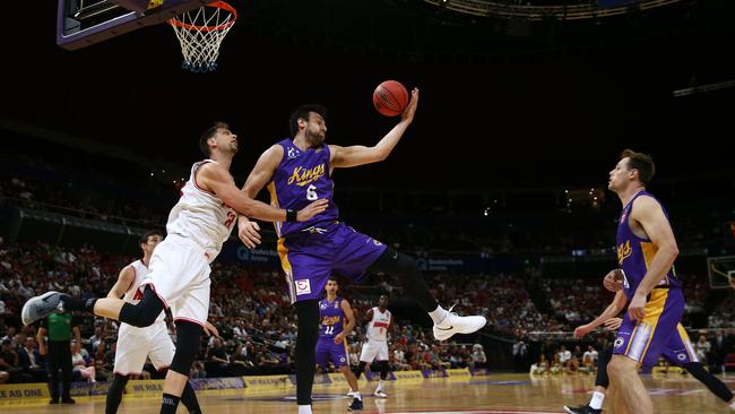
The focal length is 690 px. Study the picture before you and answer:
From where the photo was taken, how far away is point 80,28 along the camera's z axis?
8.36 meters

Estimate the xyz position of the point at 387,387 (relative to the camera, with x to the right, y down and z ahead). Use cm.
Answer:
(50, 459, 1769)

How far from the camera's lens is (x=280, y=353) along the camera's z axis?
1981 cm

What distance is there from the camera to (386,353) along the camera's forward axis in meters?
15.2

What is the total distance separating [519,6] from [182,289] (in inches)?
1046

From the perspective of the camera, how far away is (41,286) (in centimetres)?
1852

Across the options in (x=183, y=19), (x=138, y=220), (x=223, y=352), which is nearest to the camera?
(x=183, y=19)

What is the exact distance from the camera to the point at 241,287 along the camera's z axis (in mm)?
27672

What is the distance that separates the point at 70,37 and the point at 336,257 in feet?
16.1

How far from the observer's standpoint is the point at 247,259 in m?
32.0

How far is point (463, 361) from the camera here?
91.7ft

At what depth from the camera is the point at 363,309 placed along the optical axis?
29.7 meters

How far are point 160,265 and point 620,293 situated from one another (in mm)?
4184

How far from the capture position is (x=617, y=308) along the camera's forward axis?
256 inches

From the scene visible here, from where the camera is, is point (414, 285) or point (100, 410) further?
point (100, 410)

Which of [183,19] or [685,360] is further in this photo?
[183,19]

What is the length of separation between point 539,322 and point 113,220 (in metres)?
20.8

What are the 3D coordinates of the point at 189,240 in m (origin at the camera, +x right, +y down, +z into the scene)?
(-1.40, 0.26, 5.48)

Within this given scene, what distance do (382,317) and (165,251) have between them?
10367 millimetres

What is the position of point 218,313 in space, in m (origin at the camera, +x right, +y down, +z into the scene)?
(-4.45, 3.20, 20.81)

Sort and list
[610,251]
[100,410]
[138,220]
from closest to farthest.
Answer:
[100,410] → [138,220] → [610,251]

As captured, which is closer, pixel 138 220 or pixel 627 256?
pixel 627 256

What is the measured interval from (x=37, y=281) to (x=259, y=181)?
51.6ft
